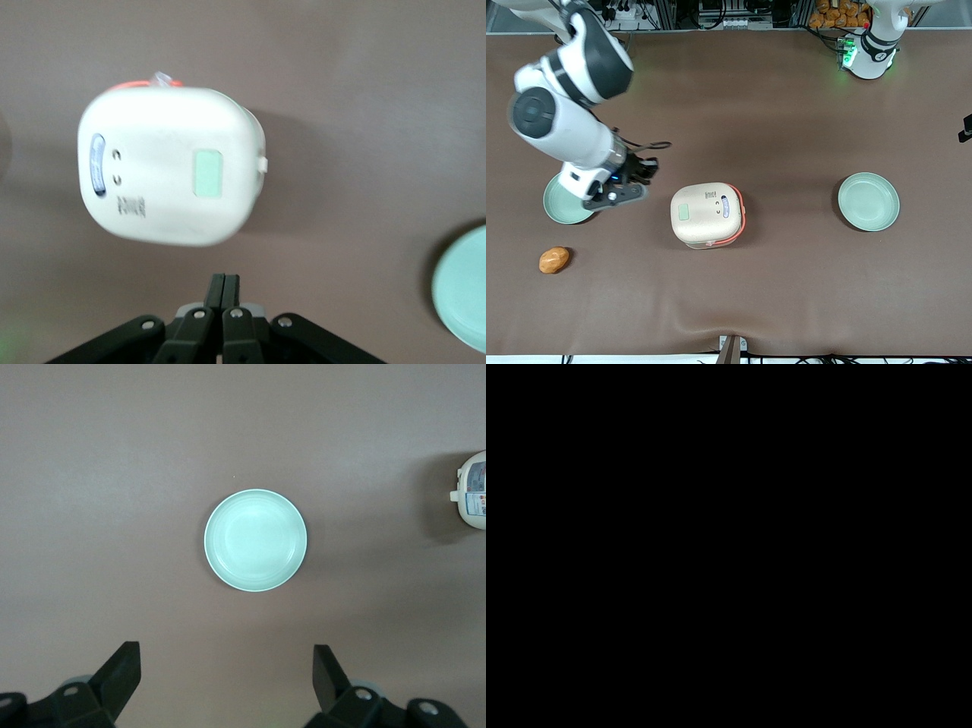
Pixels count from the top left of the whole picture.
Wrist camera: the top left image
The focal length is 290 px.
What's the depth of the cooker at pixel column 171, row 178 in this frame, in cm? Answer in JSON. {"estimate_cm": 28.3}
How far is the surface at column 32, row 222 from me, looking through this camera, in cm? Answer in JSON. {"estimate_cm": 54.1}
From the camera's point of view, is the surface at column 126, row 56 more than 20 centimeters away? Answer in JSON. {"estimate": true}
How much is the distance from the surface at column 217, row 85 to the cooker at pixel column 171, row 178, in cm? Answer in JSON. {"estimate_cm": 21.5}
